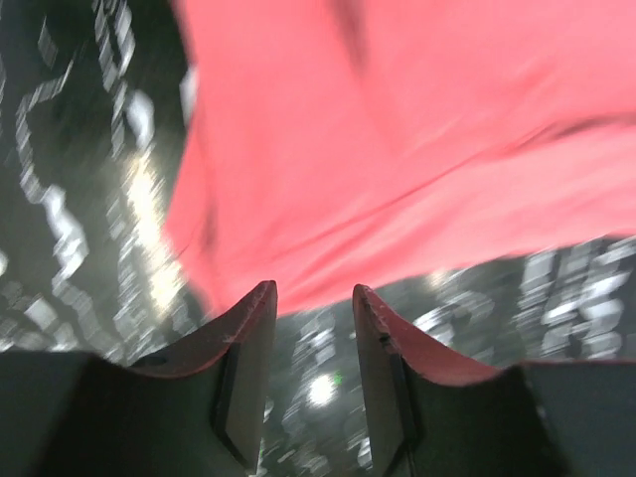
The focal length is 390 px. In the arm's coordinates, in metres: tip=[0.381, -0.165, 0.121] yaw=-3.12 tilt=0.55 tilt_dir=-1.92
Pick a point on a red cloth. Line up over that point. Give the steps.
Red cloth: at (453, 133)
Going straight down, the gripper lands at: (279, 213)
Gap right in the image ≈ 0.114 m
Gap up in the image ≈ 0.050 m
Image right, in the arm's axes = (cos(yaw), sin(yaw)) = (cos(-3.12), sin(-3.12)) = (-1.000, -0.022)
Image up, in the arm's axes = (-sin(yaw), cos(yaw)) = (0.022, -1.000)
Move = gap right * image right + gap up * image up = 0.114 * (-1.000, -0.022) + 0.050 * (0.022, -1.000) = (-0.113, -0.053) m
Target = tip + move = (0.381, -0.165) + (-0.113, -0.053) = (0.268, -0.218) m
Length of the move = sqrt((-0.113)^2 + (-0.053)^2) = 0.125 m
Lined up to begin with (within 0.02 m)? 0.125 >= 0.02, so no
